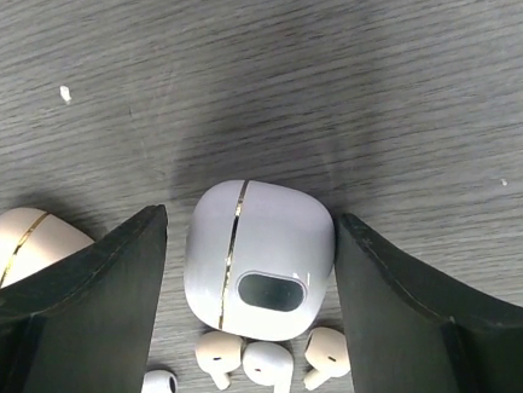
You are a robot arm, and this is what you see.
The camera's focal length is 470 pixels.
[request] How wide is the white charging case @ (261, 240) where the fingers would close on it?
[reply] The white charging case @ (261, 240): about 4.3 cm.
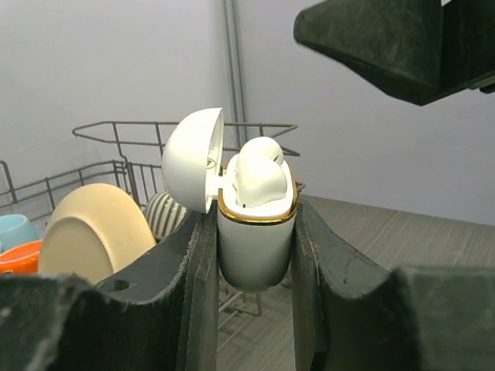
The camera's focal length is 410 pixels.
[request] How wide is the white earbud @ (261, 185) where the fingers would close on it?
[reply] The white earbud @ (261, 185): about 1.4 cm.
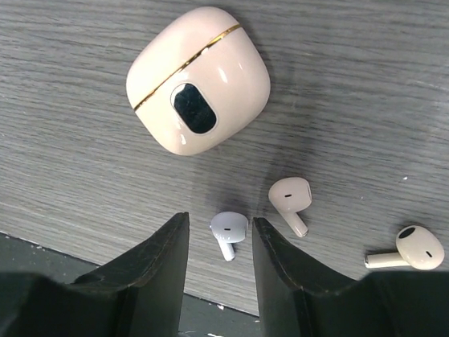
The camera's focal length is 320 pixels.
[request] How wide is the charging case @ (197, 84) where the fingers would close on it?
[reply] The charging case @ (197, 84): about 5.1 cm.
